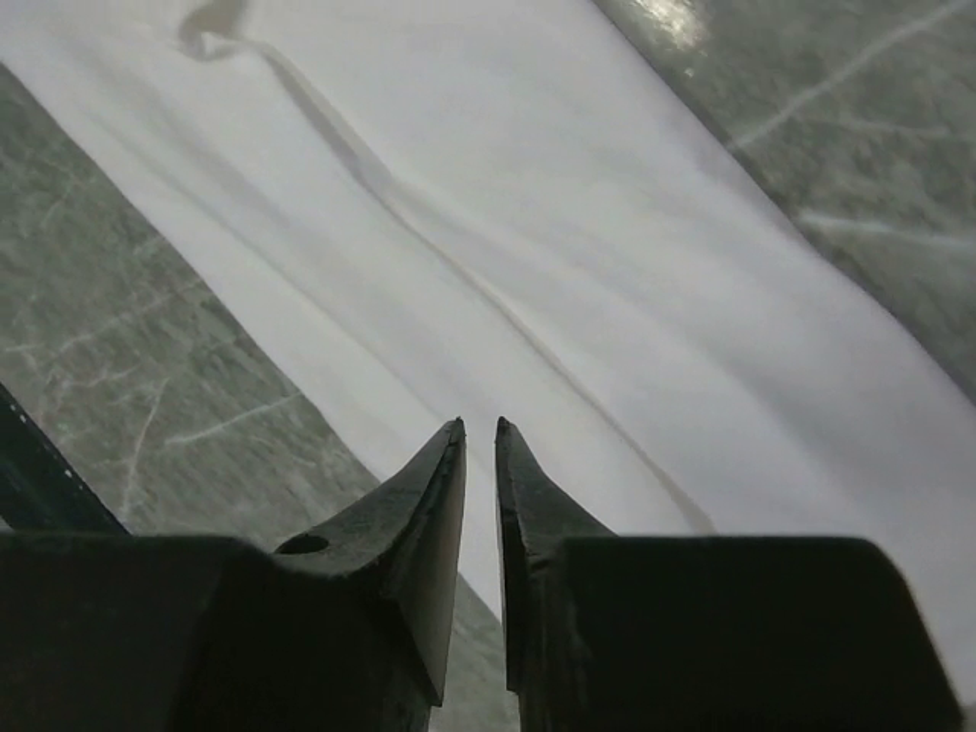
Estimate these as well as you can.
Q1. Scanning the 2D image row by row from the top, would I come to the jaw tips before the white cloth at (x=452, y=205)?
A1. no

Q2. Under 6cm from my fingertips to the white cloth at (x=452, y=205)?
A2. no

